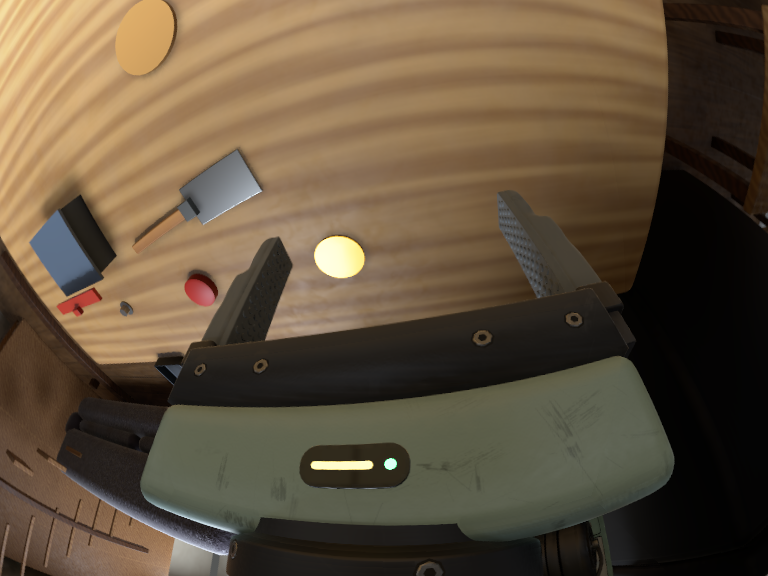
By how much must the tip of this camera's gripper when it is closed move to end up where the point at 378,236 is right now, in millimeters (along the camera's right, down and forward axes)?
(-8, -29, 197)

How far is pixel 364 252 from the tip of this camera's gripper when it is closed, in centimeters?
21.3

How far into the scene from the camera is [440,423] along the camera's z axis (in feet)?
0.155

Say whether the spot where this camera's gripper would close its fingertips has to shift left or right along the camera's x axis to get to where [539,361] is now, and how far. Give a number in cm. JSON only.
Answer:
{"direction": "right", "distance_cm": 2.7}

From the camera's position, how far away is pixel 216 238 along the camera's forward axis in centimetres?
34.6

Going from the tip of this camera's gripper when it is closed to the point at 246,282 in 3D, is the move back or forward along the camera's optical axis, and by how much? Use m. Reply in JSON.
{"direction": "back", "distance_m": 0.027}

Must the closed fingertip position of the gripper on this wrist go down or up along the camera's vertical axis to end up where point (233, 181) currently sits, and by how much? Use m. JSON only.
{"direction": "up", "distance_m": 0.087}

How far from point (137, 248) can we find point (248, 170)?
0.228m

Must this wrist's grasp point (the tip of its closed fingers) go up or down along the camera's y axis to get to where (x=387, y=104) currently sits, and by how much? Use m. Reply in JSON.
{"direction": "up", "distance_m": 0.142}

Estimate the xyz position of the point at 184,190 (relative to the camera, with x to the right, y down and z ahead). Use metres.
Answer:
(-0.235, -0.115, 0.296)

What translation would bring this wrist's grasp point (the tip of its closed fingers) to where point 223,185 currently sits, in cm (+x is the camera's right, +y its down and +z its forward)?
(-18.0, -8.5, 14.7)

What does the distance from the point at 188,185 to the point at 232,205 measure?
63mm

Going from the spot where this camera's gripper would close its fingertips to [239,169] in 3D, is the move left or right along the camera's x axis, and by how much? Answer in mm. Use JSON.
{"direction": "left", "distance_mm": 156}

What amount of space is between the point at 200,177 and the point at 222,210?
0.048 meters

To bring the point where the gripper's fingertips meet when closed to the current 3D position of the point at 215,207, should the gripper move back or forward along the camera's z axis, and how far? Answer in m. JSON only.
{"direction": "forward", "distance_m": 0.164}

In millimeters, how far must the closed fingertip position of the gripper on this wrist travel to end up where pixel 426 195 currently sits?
182

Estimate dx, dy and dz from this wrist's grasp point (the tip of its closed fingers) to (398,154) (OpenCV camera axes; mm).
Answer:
(12, -103, 134)

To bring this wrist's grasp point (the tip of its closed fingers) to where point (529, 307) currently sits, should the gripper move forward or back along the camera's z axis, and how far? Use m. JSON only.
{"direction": "back", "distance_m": 0.088}

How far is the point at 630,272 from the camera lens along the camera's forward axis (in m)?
0.370

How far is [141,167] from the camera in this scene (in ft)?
0.900
